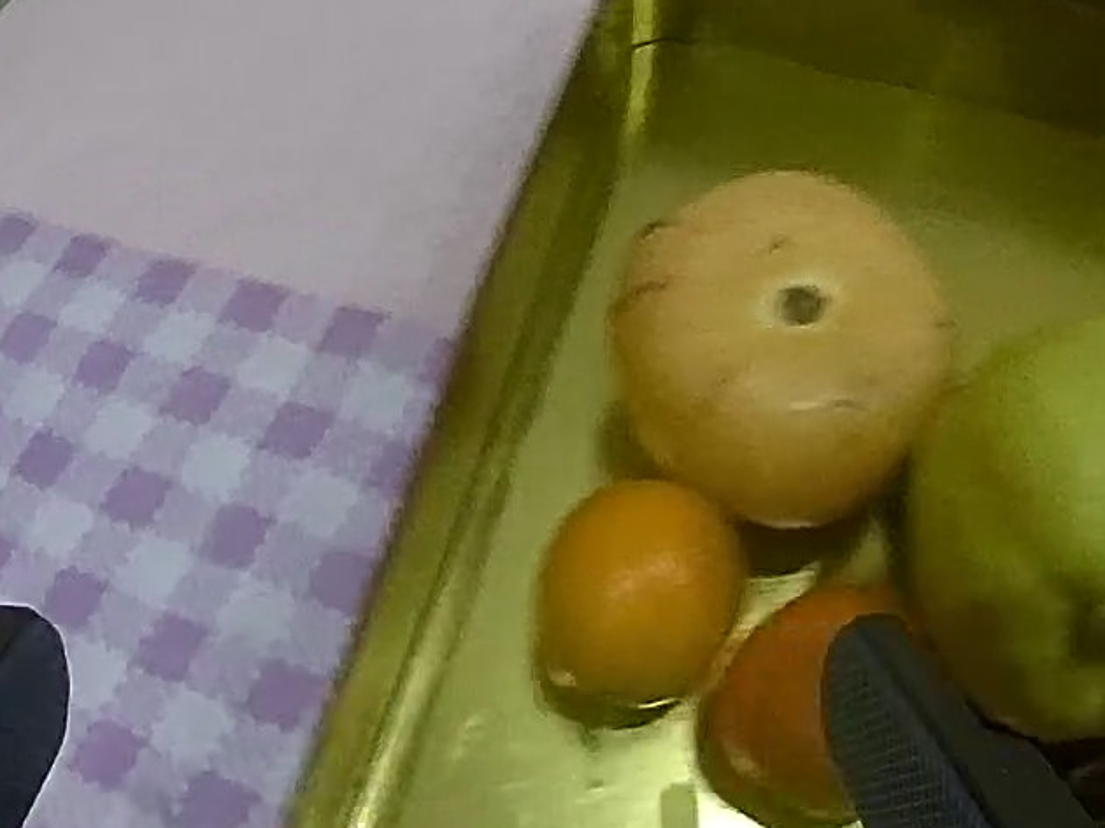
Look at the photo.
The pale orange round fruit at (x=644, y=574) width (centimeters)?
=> I'd estimate 3.4 centimeters.
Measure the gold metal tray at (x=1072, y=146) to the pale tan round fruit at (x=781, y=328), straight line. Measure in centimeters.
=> Approximately 14.4 centimeters.
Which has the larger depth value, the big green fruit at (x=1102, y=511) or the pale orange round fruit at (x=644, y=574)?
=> The pale orange round fruit is more distant.
